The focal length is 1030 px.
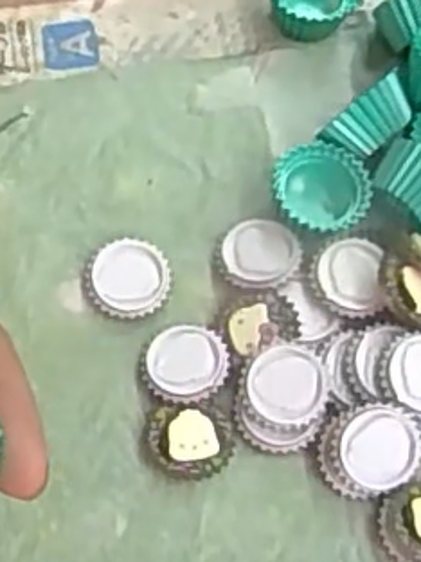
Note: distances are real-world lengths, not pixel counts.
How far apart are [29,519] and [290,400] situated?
89 mm

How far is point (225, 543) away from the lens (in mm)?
316

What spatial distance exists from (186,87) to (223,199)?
4.6cm

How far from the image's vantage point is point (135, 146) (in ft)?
1.201

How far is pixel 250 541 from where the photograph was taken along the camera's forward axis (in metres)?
0.317

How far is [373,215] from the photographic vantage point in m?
0.360

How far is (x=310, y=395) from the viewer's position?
0.325 meters

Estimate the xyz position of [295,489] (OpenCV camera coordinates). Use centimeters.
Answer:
(2.7, 6.6, 32.4)

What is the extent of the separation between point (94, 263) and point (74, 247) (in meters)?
0.011

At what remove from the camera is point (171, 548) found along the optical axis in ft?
1.027

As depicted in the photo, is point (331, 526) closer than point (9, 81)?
Yes

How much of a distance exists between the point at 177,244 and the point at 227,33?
0.088 meters

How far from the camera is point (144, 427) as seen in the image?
1.069 feet

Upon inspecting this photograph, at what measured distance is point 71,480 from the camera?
318 mm

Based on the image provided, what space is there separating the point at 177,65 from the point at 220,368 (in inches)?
4.68

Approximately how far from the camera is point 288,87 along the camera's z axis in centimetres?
38.4

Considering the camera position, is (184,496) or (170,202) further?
(170,202)

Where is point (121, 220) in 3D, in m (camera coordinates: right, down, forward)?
(-0.031, -0.021, 0.355)

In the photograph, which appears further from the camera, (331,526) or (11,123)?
(11,123)

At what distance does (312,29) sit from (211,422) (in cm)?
14.8

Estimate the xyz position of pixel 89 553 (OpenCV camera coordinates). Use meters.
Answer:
(-0.037, 0.084, 0.309)
